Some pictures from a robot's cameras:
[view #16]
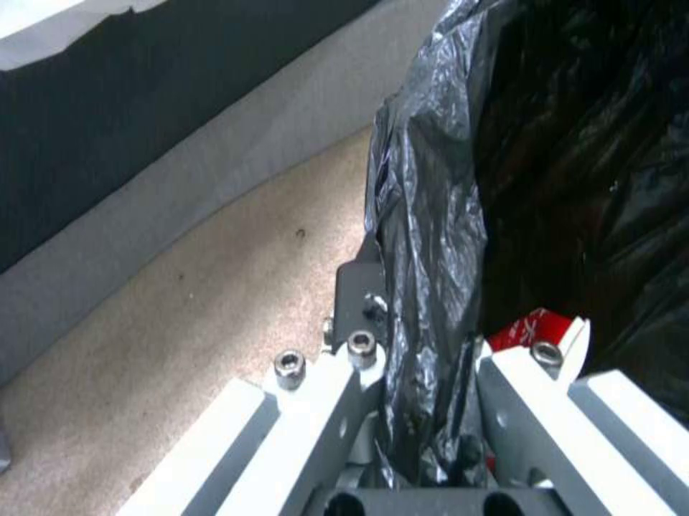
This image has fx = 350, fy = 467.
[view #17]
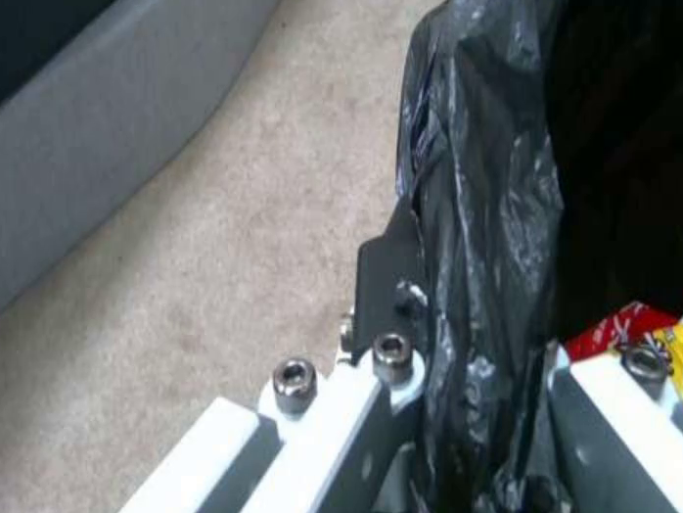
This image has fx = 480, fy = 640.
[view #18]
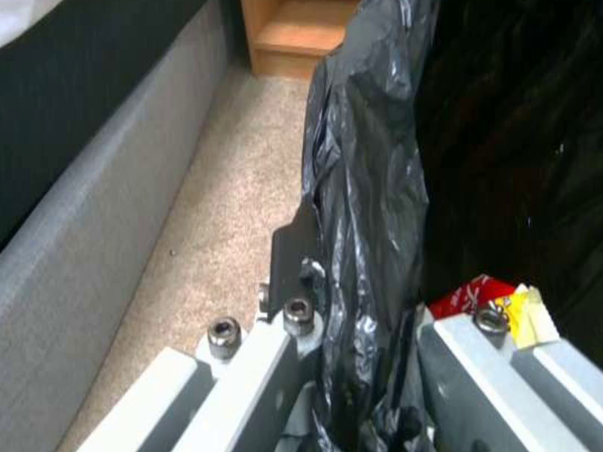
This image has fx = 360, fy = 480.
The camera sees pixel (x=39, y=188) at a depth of 38.4 cm.
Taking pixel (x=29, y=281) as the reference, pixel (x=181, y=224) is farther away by 25.0 cm.
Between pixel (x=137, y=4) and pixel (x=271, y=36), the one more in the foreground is pixel (x=137, y=4).
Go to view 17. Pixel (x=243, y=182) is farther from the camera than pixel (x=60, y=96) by 10.0 cm.
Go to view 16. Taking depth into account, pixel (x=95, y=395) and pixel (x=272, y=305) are 26.6 cm apart.
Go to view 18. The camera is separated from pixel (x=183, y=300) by 51.6 cm.
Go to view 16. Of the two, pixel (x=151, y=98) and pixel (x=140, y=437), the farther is pixel (x=140, y=437).
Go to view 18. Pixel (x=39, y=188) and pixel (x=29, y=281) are 8.1 cm apart.
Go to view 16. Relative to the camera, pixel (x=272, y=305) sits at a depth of 53.2 cm.
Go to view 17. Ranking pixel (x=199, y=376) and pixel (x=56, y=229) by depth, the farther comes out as pixel (x=56, y=229).
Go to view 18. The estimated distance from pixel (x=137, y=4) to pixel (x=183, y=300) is 31.5 cm.
